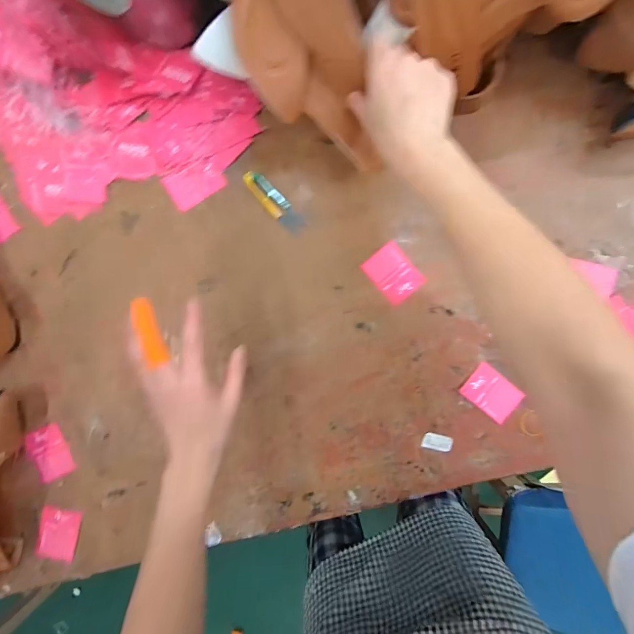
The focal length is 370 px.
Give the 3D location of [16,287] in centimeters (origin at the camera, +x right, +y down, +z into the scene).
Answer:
(-40.4, -3.9, 49.0)

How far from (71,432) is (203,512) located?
284 millimetres

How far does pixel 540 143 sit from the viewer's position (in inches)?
18.68

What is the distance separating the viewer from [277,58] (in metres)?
0.381

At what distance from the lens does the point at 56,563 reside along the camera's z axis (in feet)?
1.709

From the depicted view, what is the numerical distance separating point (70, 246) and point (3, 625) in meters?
1.032

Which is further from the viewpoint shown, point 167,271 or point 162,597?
point 167,271

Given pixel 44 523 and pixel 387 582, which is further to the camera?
pixel 387 582

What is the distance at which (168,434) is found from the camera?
0.361 m

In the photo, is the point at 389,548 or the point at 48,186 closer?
the point at 48,186

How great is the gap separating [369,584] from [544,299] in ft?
1.949

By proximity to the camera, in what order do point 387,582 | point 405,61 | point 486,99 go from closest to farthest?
1. point 405,61
2. point 486,99
3. point 387,582

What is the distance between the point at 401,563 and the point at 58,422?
593 millimetres

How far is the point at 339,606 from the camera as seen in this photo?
0.596 m

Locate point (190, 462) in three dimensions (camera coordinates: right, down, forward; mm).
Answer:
(-122, 141, 354)

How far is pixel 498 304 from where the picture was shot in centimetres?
27.6

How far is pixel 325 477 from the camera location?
0.513 m

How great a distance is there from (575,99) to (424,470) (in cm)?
52.7

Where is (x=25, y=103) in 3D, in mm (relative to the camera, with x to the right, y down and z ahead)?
(-367, -270, 460)

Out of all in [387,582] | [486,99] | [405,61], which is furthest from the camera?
[387,582]

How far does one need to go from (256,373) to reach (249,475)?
5.71 inches

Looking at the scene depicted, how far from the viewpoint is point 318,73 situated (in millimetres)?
394

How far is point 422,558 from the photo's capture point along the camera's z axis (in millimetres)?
622
